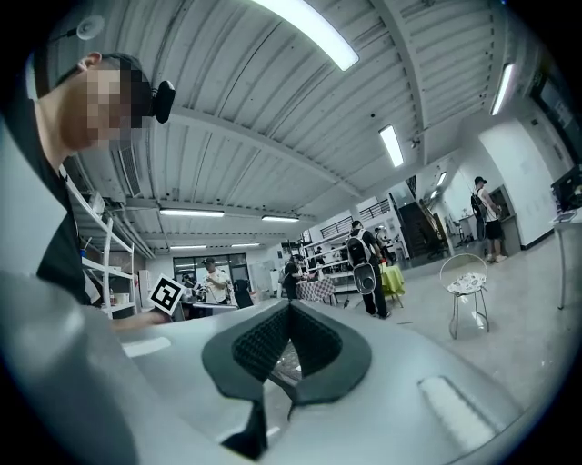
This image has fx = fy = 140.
Query: Where along the depth axis is the surface at (246,136), counting from the camera?
Result: Approximately 1.40 metres
Query: Where along the depth axis is the surface at (220,212), counting from the camera?
Result: Approximately 2.54 metres
Query: Where along the depth axis is the surface at (229,176), counting from the camera?
Result: Approximately 2.19 metres
Query: Where along the depth axis is the surface at (322,116), counting from the camera?
Result: Approximately 1.47 metres
Query: Where along the depth axis is the surface at (173,227), counting from the camera?
Result: Approximately 3.15 metres
Query: Where along the depth axis is the surface at (217,130), counting from the camera?
Result: Approximately 1.21 metres
Query: How far is the surface at (267,200) from where the picture was taken?
Result: Approximately 3.26 metres
Query: I need the actual distance from the surface at (322,116) to the surface at (173,227), not the on-screen one.
Result: Approximately 4.31 metres
